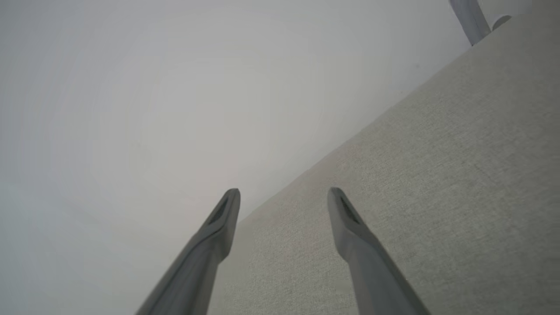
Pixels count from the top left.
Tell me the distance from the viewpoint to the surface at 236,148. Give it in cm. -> 60.1cm
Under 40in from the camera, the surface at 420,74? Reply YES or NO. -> YES
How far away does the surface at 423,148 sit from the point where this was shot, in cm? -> 24.3cm
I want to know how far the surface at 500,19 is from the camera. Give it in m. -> 0.430m
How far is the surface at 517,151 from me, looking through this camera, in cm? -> 16.7cm
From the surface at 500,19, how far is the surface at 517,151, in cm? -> 48.0cm
